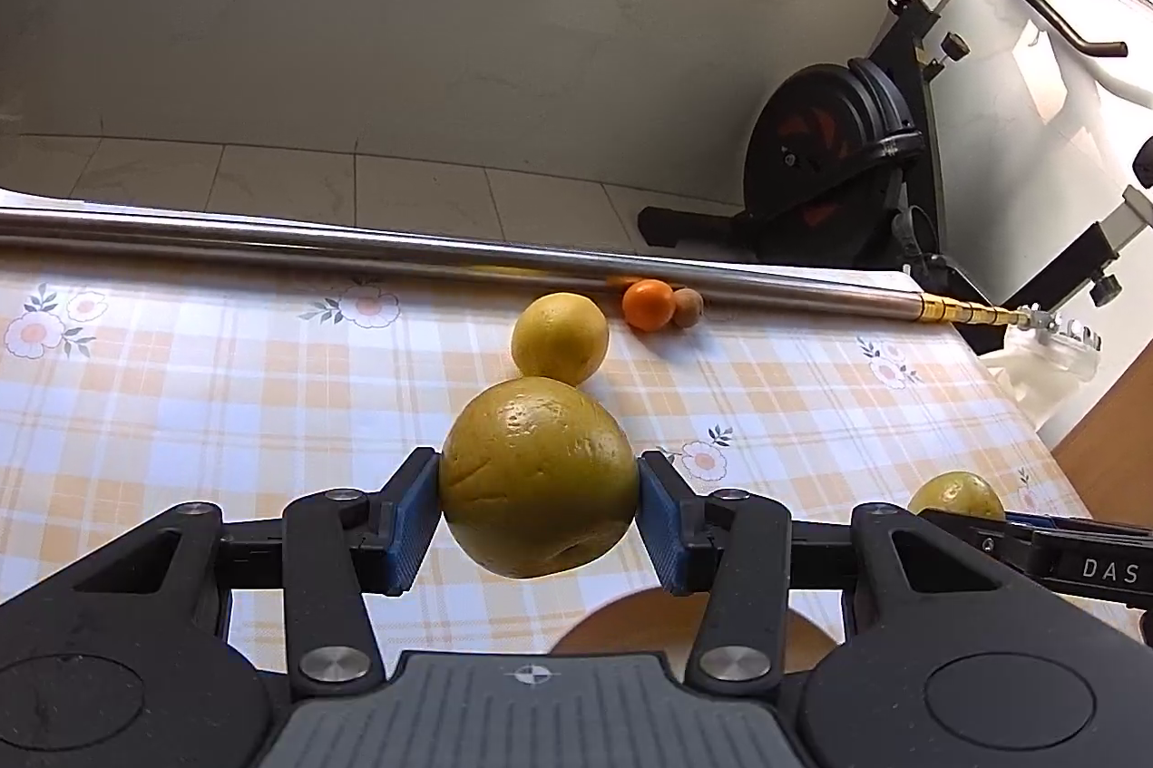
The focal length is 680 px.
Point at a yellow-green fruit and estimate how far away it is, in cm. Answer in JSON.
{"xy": [539, 476], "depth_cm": 12.8}
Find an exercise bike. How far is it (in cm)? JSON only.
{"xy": [847, 153], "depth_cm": 122.7}
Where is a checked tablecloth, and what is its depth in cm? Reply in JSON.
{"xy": [140, 417], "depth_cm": 30.7}
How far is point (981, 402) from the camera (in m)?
0.538
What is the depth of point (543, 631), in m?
0.290
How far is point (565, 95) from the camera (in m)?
1.473
